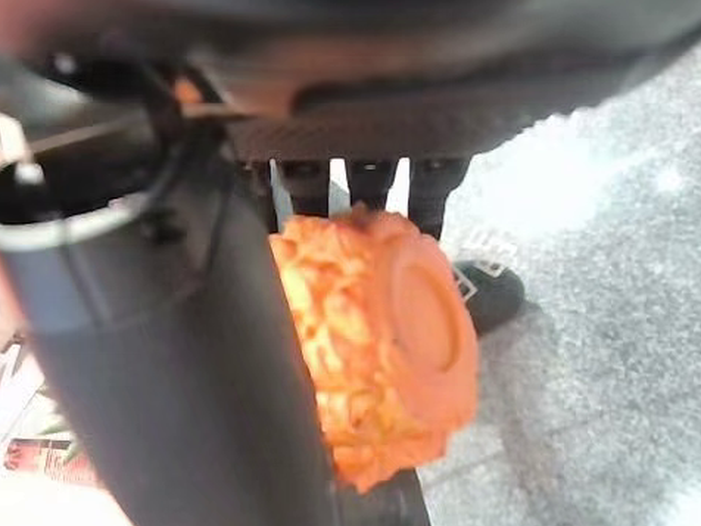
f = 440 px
depth to the spot at (657, 327): 18 in.
the spot at (516, 354) depth (from camera): 21 in.
distance from the spot at (280, 149) to the spot at (610, 316): 20 in.
